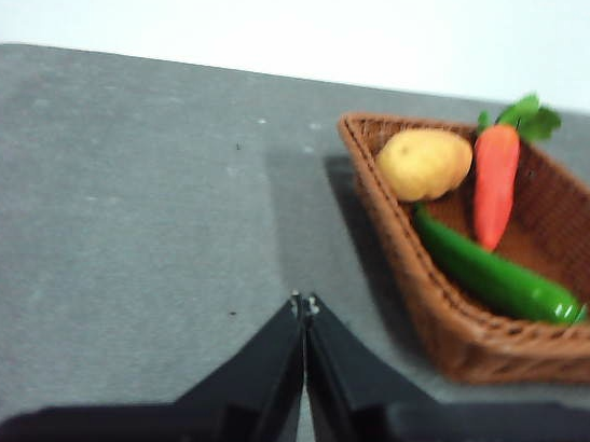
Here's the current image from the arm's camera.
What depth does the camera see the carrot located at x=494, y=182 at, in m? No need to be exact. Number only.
0.41

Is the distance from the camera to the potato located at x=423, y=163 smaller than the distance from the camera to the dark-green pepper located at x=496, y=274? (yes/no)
no

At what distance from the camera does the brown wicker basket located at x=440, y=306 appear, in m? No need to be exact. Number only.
0.25

